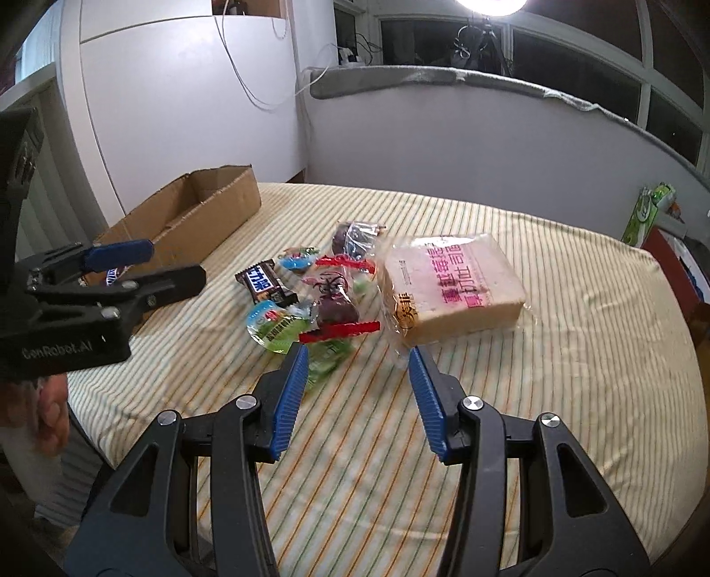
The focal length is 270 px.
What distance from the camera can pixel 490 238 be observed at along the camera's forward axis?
213 mm

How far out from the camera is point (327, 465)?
0.13 meters

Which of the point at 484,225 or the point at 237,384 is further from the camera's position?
the point at 484,225

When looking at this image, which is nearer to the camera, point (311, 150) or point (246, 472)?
point (246, 472)

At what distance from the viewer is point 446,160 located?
678mm

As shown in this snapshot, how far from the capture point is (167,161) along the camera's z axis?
37.3 cm

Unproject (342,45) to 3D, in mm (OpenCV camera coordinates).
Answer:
(-52, -940, 793)

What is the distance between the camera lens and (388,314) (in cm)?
19.8

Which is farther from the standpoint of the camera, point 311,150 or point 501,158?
point 311,150

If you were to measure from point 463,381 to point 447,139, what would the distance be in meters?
0.67

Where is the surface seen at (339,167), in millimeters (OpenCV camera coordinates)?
(-51, -355, 808)

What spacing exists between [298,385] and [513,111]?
0.75 metres

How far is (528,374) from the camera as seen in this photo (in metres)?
0.16

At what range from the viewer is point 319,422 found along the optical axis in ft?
0.49

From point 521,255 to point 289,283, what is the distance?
0.24 metres

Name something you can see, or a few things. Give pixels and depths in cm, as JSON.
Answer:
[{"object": "green jelly cup", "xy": [274, 327], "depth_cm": 18.4}, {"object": "red-sealed candy", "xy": [339, 329], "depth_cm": 18.1}, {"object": "striped yellow cloth", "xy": [554, 399], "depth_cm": 13.9}, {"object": "bagged bread loaf", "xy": [447, 289], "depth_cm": 18.2}, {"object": "cardboard box", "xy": [185, 221], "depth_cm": 23.7}]

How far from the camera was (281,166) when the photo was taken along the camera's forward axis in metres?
0.71
